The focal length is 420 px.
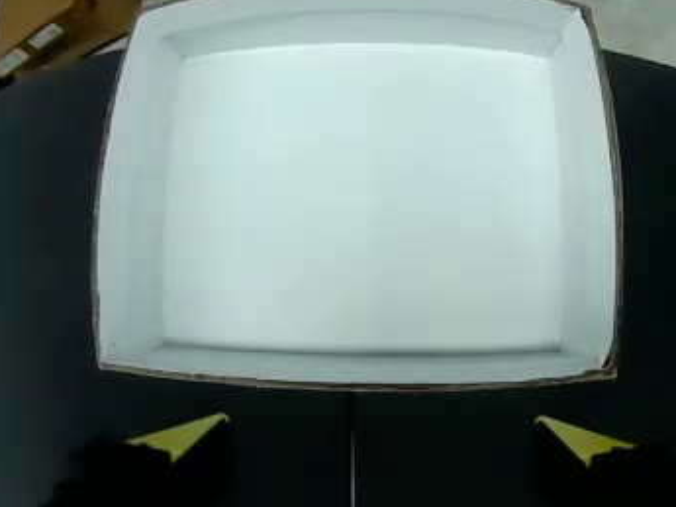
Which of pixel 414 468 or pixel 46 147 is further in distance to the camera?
pixel 46 147

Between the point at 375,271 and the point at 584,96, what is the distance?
232 millimetres

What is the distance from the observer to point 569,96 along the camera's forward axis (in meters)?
0.305

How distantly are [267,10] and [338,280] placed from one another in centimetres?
24.4

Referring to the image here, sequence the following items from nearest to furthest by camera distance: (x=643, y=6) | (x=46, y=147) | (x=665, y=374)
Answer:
(x=665, y=374)
(x=46, y=147)
(x=643, y=6)

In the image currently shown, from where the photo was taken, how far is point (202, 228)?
368 mm

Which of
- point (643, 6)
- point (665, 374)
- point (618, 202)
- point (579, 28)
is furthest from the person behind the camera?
point (643, 6)

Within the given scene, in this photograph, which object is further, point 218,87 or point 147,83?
point 218,87

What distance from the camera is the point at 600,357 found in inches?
9.64

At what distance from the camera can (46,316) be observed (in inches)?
15.27

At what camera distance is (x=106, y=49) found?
121.0 centimetres

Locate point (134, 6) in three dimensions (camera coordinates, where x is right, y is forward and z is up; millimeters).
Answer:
(-768, 1188, 913)

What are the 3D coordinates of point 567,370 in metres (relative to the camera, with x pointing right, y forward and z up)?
(0.157, 0.244, -0.080)

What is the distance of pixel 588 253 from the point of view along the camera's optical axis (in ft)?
0.910

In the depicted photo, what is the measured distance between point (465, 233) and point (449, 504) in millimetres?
260

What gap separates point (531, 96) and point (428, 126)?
10.9 cm

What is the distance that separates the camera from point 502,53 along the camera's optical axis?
347mm

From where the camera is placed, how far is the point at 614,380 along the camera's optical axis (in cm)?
32.3

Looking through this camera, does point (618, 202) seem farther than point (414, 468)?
No

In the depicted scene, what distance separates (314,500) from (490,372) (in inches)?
8.71

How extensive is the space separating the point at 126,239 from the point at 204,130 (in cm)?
13.2

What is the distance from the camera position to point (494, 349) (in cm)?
33.6

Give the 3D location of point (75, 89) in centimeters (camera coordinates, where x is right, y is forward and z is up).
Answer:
(-32.1, 39.8, 20.2)
